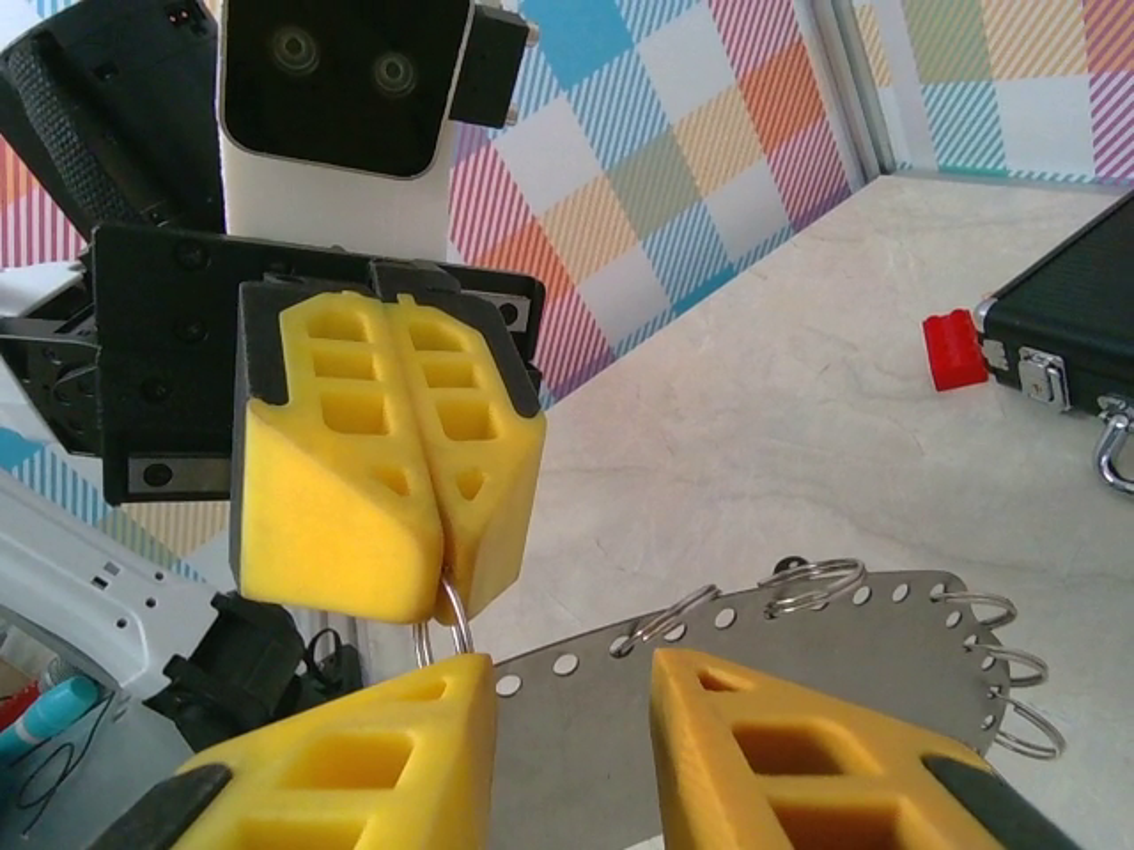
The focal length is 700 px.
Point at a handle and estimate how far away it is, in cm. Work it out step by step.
Location: (1117, 415)
Edges: (1113, 397), (1113, 487)
Size in pixels = 487 - 397 = 90 px
True size ≈ 4.8 cm
Depth = focal length × true size / size in pixels = 700 × 4.8 / 90 = 37.3 cm
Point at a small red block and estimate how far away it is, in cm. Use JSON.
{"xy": [950, 335], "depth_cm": 48.6}
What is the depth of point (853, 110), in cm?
77.0
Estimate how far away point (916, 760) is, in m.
0.063
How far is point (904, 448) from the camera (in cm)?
45.9
